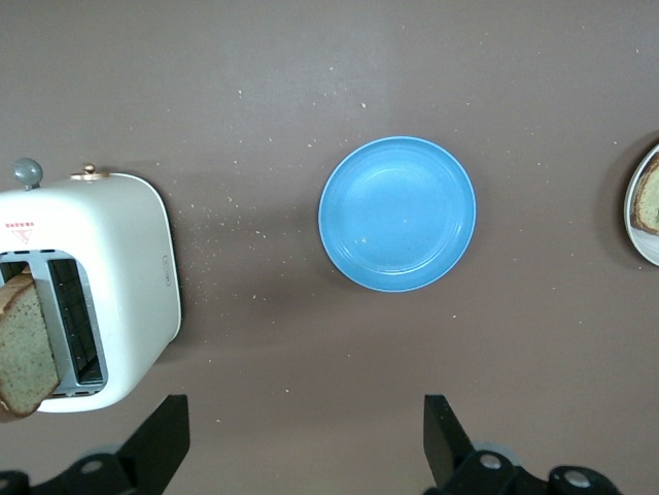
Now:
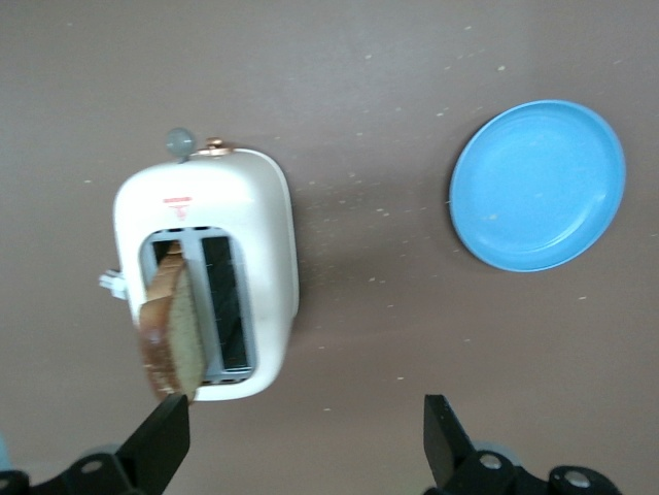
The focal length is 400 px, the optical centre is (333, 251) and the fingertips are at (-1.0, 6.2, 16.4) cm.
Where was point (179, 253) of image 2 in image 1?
[29, 273]
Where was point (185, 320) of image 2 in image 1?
[26, 336]
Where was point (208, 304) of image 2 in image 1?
[60, 321]
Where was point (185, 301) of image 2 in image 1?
[29, 319]
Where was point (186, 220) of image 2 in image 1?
[29, 243]
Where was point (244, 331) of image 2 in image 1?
[96, 347]
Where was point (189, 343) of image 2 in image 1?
[29, 358]
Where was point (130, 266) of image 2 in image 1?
out of view
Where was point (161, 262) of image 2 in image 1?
[8, 281]
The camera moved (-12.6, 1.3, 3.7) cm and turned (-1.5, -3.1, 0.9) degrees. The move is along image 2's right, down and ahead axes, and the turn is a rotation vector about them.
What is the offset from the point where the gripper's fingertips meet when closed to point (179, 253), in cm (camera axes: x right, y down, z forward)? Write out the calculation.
Same point in image 1: (29, 273)
Lens distortion: small
With the camera's turn undone = (29, 273) rotated by (1.5, 3.1, -0.9) degrees = (62, 266)
Parallax in x = 62 - 179 = -117 px
Pixels from centre = 62 - 333 = -271 px
Depth = (focal length * move right - pixels from centre * move ahead) / parallax = (400 * (-12.6) - (-271) * 3.7) / (-117) = (-5040 - (-1002.7)) / (-117) = -4037.3 / (-117) = 34.5 cm
Right of the camera = (x - centre x) * depth / focal length = (179 - 333) * 34.5 / 400 = -13.3 cm
Down from the camera = (y - centre y) * depth / focal length = (253 - 251) * 34.5 / 400 = 0.2 cm
From the fingertips = (right, down, depth) - fingertips = (-13.3, 0.2, 34.5) - (-1.0, 6.2, 16.4) = (-12.3, -6.0, 18.1) cm
Would the fingertips close on that exact spot? no
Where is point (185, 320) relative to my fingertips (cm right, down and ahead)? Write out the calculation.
Same point in image 1: (26, 336)
Lens distortion: small
With the camera's turn undone = (26, 336) rotated by (1.5, 3.1, -0.9) degrees = (62, 327)
Parallax in x = 62 - 185 = -123 px
Pixels from centre = 62 - 333 = -271 px
Depth = (focal length * move right - pixels from centre * move ahead) / parallax = (400 * (-12.6) - (-271) * 3.7) / (-123) = (-5040 - (-1002.7)) / (-123) = -4037.3 / (-123) = 32.8 cm
Right of the camera = (x - centre x) * depth / focal length = (185 - 333) * 32.8 / 400 = -12.1 cm
Down from the camera = (y - centre y) * depth / focal length = (320 - 251) * 32.8 / 400 = 5.7 cm
From the fingertips = (right, down, depth) - fingertips = (-12.1, 5.7, 32.8) - (-1.0, 6.2, 16.4) = (-11.1, -0.5, 16.4) cm
Would the fingertips close on that exact spot? no
